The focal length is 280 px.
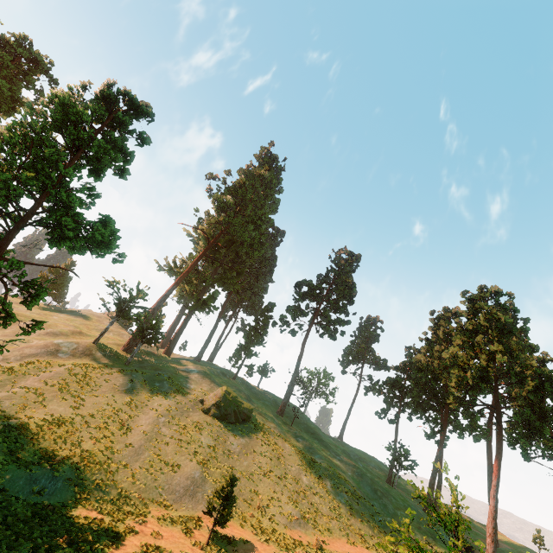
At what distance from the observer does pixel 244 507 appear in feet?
71.9

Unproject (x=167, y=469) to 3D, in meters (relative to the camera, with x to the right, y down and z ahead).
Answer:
(-8.53, 15.07, 21.58)

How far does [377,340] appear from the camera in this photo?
6800cm

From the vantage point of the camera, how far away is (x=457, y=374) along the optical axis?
31781mm

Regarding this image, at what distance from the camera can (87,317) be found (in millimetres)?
54812

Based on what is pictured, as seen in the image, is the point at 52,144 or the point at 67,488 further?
the point at 67,488

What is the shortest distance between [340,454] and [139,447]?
2787 centimetres

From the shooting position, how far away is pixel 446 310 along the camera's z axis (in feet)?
156

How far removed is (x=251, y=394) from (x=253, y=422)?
14637 mm

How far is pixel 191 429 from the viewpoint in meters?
27.2

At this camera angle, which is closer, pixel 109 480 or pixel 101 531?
pixel 101 531

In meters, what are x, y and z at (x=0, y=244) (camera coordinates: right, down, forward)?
(-13.22, -1.51, 13.24)

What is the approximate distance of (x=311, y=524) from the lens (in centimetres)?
2288

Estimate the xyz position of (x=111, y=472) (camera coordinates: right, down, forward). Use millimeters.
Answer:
(-11454, 13548, 19141)

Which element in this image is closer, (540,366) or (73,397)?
(73,397)

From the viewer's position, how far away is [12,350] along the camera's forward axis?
97.4 ft

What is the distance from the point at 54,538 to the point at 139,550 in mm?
3872

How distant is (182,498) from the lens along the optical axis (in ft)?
65.7

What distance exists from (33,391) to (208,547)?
19.8m

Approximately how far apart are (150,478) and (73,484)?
202 inches

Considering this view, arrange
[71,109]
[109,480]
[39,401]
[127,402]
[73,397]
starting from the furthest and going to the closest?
[127,402] → [73,397] → [39,401] → [109,480] → [71,109]

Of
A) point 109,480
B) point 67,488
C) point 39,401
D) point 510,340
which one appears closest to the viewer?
point 67,488

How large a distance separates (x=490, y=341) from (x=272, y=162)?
48.3 metres
